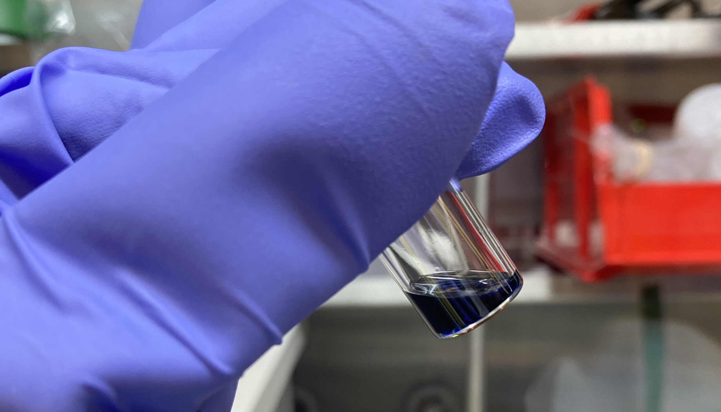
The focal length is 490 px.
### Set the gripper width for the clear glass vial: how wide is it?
1.5 cm

